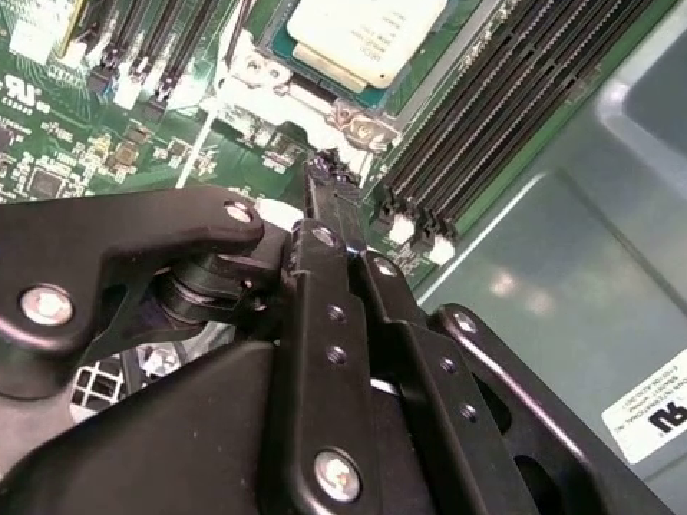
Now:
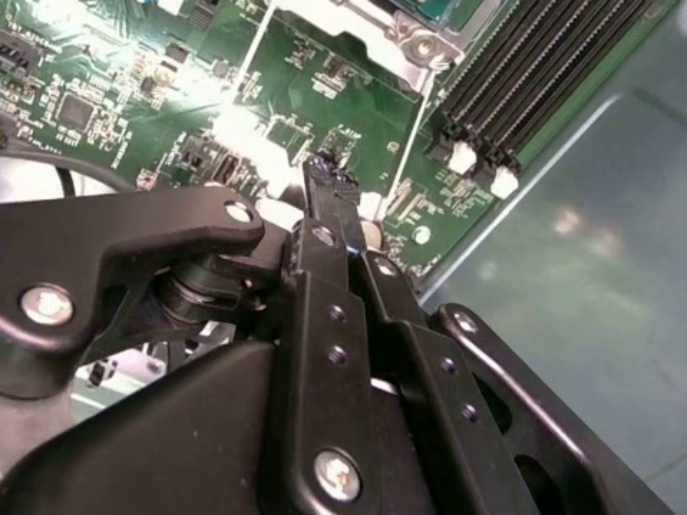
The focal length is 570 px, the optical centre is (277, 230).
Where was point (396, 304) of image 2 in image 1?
on the gripper
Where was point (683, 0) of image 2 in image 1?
[600, 89]
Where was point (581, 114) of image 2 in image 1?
[514, 185]
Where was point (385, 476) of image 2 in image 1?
on the gripper
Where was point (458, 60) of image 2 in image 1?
[395, 142]
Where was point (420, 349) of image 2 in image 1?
on the gripper
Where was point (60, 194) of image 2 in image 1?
hidden
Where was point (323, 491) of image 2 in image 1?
on the gripper
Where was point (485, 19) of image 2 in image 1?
[419, 105]
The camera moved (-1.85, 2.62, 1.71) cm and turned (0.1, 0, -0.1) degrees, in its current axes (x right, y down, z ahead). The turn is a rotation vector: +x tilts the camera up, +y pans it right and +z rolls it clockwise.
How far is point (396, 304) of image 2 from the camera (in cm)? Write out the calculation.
Match in image 1: it moves with the camera, so can't triangulate
Estimated depth ≈ 11.5 cm
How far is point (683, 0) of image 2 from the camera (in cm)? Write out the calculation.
Match in image 1: (600, 89)
Lens distortion: small
With the camera's turn undone = (600, 89) rotated by (-0.1, 0, 0.1) degrees = (600, 91)
Parallax in y = 91 − 0 = 91 px
Pixels from centre = 91 − 230 = -139 px
Depth = (focal length × move down − pixels from centre × move ahead) ÷ parallax = (570 × 2.62 − (-139) × 1.71) ÷ 91 = (1493.4 − (-237.69)) ÷ 91 = 1731.09 ÷ 91 = 19.0 cm
